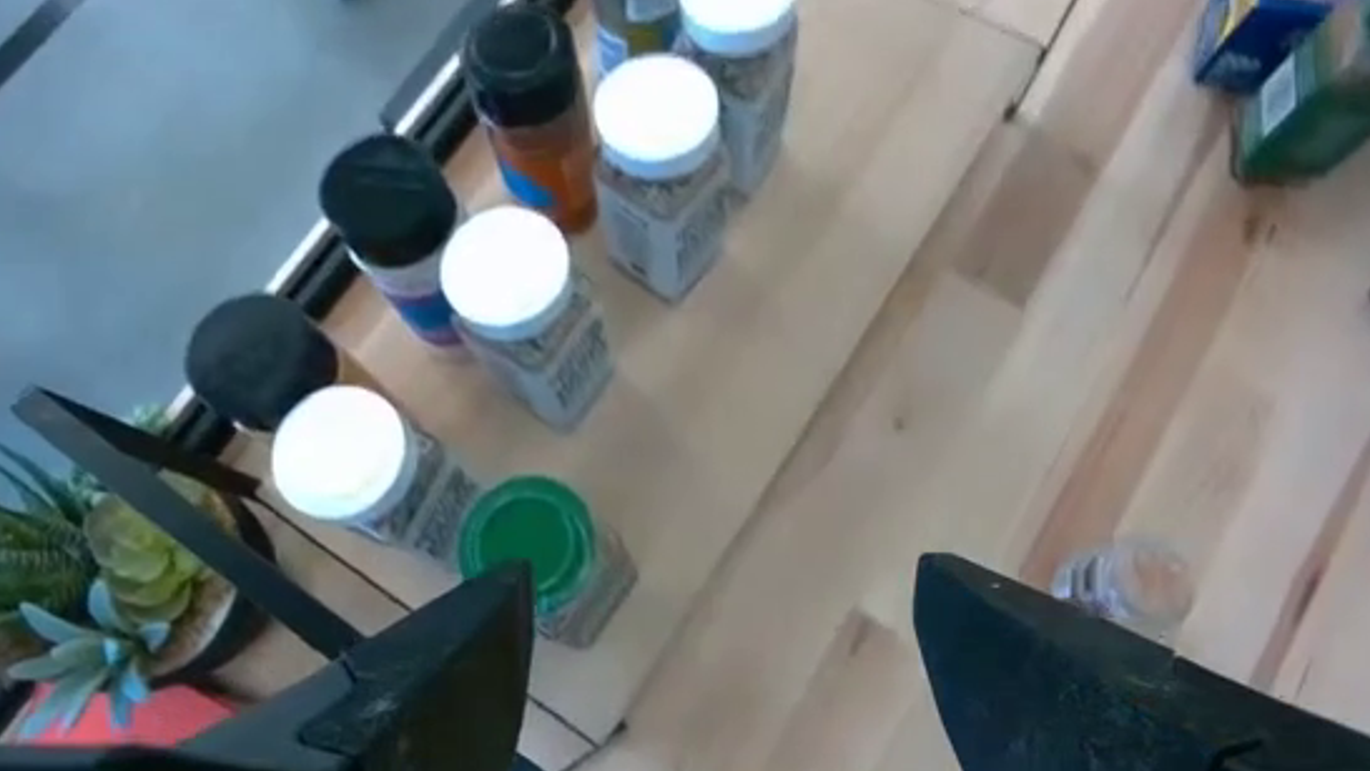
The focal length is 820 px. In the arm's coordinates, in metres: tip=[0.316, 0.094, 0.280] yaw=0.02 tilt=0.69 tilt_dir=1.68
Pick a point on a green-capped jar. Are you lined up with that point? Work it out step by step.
Green-capped jar: pixel (525, 533)
Spot straight below the gripper: (713, 698)
Offset right in the image ≈ -0.056 m
Offset up in the image ≈ 0.042 m
Image right, in the arm's axes = (cos(yaw), sin(yaw)) = (cos(0.02), sin(0.02)) = (1.000, 0.020)
Image up, in the arm's axes = (-sin(yaw), cos(yaw)) = (-0.020, 1.000)
Move = offset right · image right + offset up · image up = -0.056 · (1.000, 0.020) + 0.042 · (-0.020, 1.000) = (-0.057, 0.041) m
Goal = tip + move = (0.316, 0.094) + (-0.057, 0.041) = (0.259, 0.135) m
Distance to move = √((-0.057)² + 0.041²) = 0.070 m
Lined up (within 0.02 m)? 0.070 ≥ 0.02, so no
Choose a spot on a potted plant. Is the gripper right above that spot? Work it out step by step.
Potted plant: pixel (89, 573)
Spot straight below the gripper: (713, 698)
Offset right in the image ≈ -0.257 m
Offset up in the image ≈ 0.047 m
Image right, in the arm's axes = (cos(yaw), sin(yaw)) = (cos(0.02), sin(0.02)) = (1.000, 0.020)
Image up, in the arm's axes = (-sin(yaw), cos(yaw)) = (-0.020, 1.000)
Move = offset right · image right + offset up · image up = -0.257 · (1.000, 0.020) + 0.047 · (-0.020, 1.000) = (-0.258, 0.042) m
Goal = tip + move = (0.316, 0.094) + (-0.258, 0.042) = (0.058, 0.136) m
Distance to move = √((-0.258)² + 0.042²) = 0.261 m
Lined up (within 0.02 m)? 0.261 ≥ 0.02, so no
